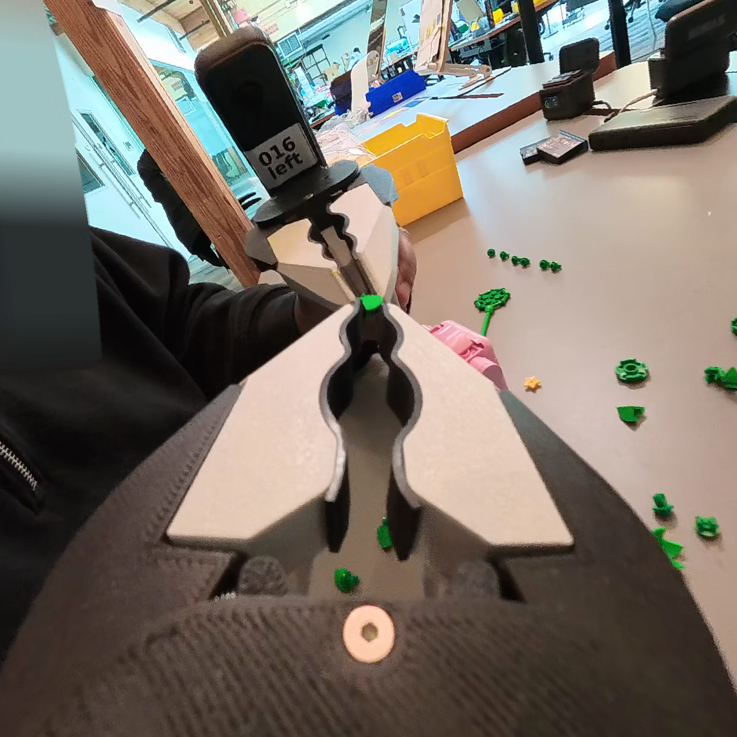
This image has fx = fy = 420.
From where this photo was taken, how far away is the yellow bin at (418,168)? Answer in millimeters.
543
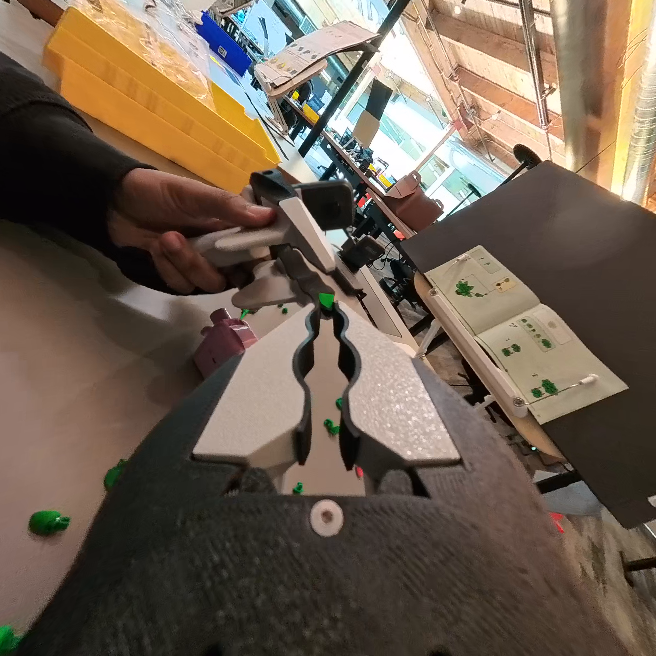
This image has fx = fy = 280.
From where this photo was taken, how far away is the open instruction booklet at (504,330)? Answer in millimeters.
383
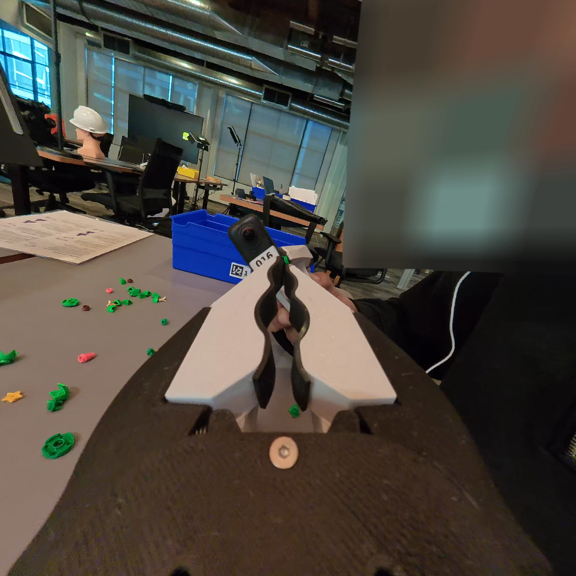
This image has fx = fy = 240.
From where this photo was taken, how far away is the dark sleeve at (436,327)? Answer in millimeters.
350
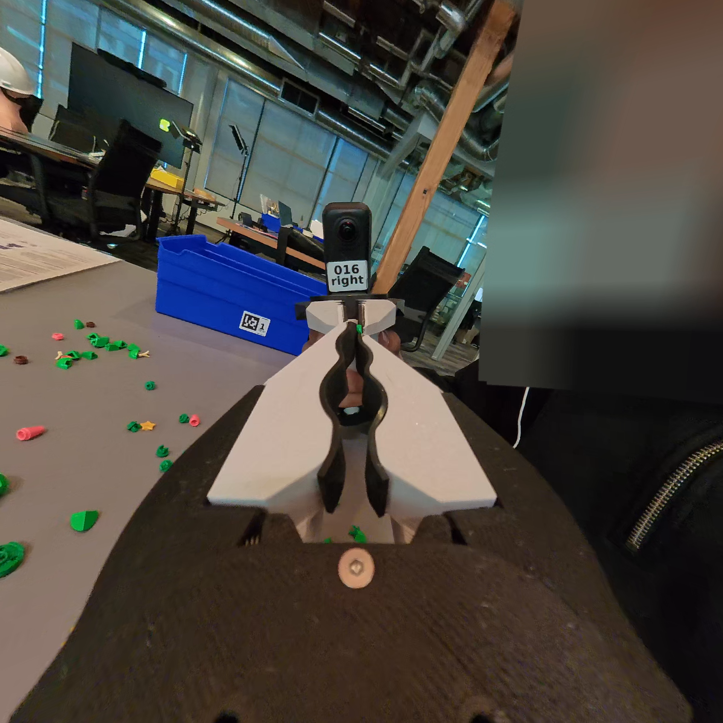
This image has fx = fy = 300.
From where this photo was taken, how far away is the paper sheet at (39,254)? Answer in millimeters.
443
